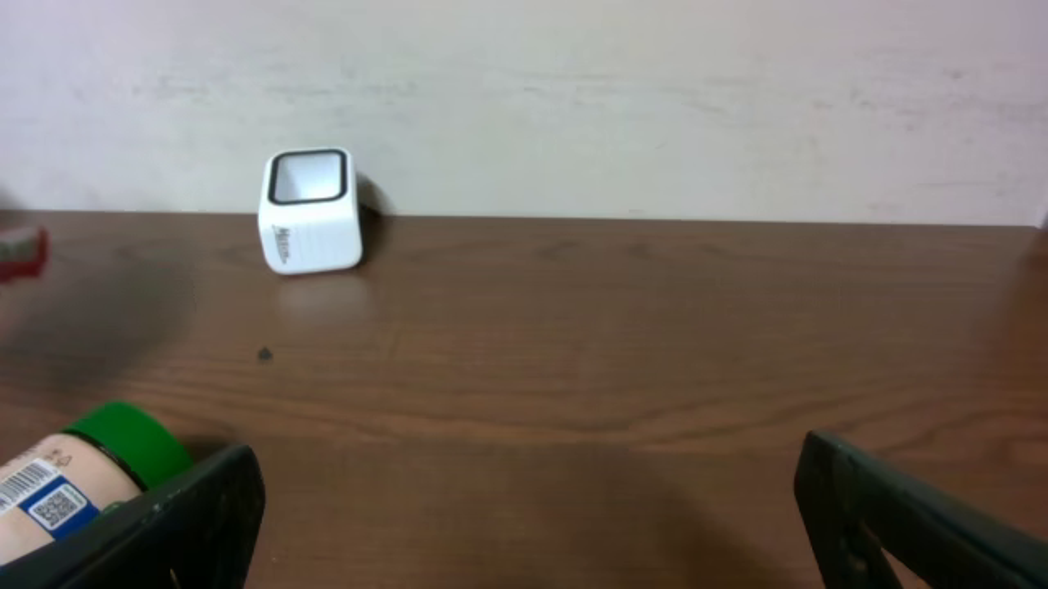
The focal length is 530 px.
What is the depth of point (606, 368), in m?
0.376
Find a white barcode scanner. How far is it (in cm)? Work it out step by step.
Position in the image: (307, 206)
Opposite edges: (257, 216), (356, 206)
Apparent size = sqrt((356 - 257)^2 + (216 - 206)^2) = 100 px
True size: about 8.6 cm
Distance from the camera = focal length * true size / apparent size = 530 * 8.6 / 100 = 45.6 cm
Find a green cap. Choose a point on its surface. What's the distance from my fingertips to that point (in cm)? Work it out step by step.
Where the fingertips would meet: at (518, 487), depth: about 9.5 cm
Green cap: at (118, 426), depth: about 24.3 cm
Forward = object depth - fingertip depth = 24.3 - 9.5 = 14.8 cm
Right of the fingertips: about -18.5 cm
Down from the fingertips: about 2.7 cm
Total distance = sqrt(forward^2 + right^2 + down^2) = sqrt(14.8^2 + (-18.5)^2 + 2.7^2) = 23.8 cm
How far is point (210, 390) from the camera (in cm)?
36.1
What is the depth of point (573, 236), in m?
0.560
